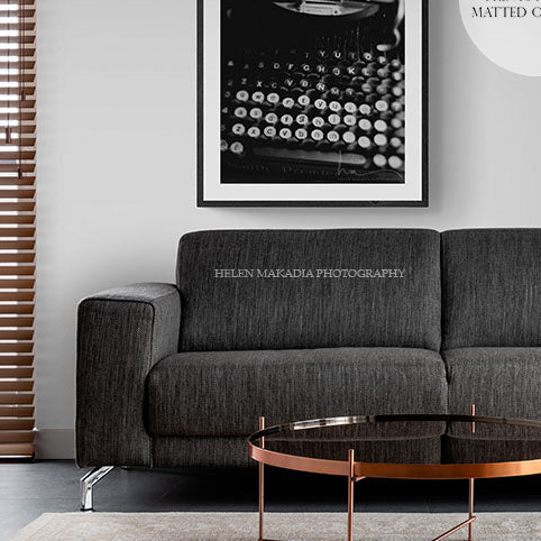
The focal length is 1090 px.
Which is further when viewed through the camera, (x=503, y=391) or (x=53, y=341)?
(x=53, y=341)

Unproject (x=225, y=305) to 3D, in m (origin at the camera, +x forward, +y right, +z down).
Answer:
(3.65, -0.15, 0.12)

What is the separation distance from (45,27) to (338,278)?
4.78 feet

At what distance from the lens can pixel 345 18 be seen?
398 cm

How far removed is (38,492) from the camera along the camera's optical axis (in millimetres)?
3410

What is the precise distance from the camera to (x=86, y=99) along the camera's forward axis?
4.02 metres

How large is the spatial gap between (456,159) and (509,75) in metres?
0.36

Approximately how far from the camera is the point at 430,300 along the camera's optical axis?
3.64m

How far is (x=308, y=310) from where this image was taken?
363cm

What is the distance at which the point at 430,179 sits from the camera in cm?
402

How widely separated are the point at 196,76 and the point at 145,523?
180cm

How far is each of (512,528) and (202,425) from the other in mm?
885

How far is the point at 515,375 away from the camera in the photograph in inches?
122

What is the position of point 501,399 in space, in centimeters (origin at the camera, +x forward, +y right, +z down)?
(309, 65, 36)

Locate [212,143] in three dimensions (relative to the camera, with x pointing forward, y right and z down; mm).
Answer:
(4001, -212, -468)

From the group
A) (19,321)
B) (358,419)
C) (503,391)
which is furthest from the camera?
(19,321)

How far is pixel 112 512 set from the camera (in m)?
3.05

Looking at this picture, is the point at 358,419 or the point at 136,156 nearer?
the point at 358,419

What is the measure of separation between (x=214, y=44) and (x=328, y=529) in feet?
6.37

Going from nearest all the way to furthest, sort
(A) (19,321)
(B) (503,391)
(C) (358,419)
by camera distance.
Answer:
1. (C) (358,419)
2. (B) (503,391)
3. (A) (19,321)

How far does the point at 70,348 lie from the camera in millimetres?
4047

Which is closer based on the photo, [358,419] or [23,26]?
[358,419]

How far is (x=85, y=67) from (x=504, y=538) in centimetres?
232
